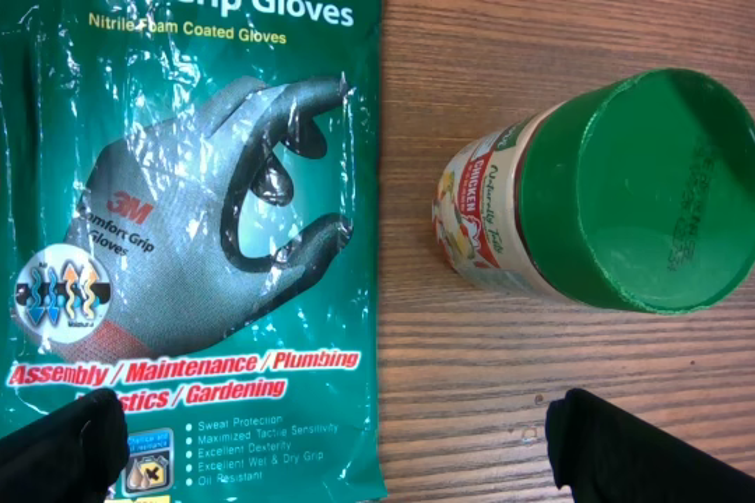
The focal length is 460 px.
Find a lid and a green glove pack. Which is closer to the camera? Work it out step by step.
Lid: pixel (645, 183), depth ~ 11.8 cm
Green glove pack: pixel (185, 109), depth ~ 15.3 cm
Comparison: 11.8 < 15.3
Closer to the camera: lid
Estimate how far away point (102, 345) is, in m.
0.146
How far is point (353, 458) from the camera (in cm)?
17.0
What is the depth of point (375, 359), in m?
0.177
